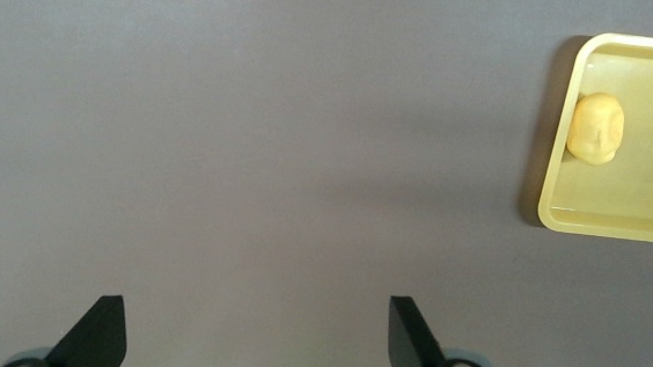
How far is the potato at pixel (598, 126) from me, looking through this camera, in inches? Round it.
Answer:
22 in
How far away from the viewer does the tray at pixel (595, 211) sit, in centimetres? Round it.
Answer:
62 cm
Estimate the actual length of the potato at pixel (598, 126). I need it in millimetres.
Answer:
89 mm
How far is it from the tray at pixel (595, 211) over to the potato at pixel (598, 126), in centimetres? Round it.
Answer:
14 cm
